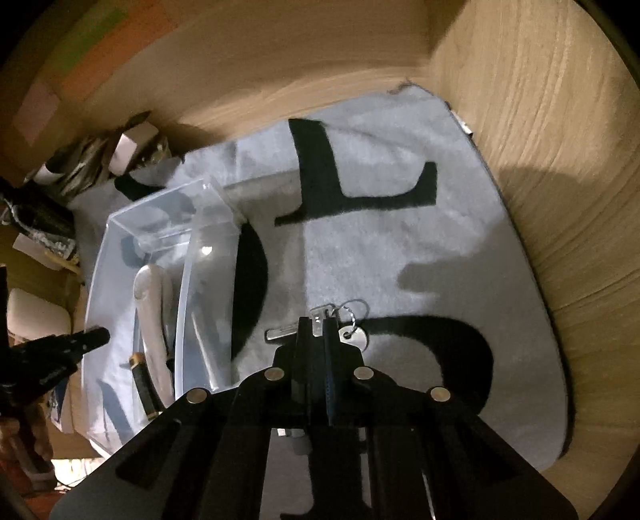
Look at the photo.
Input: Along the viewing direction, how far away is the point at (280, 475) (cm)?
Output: Somewhere near 15.1 cm.
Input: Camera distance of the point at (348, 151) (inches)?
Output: Roughly 10.0 in.
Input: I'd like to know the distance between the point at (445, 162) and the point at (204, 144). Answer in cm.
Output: I get 36.1 cm.
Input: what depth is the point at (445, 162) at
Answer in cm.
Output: I'd estimate 22.4 cm.
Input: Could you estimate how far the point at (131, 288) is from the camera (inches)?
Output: 9.8 in from the camera.
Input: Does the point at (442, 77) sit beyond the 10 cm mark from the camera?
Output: yes
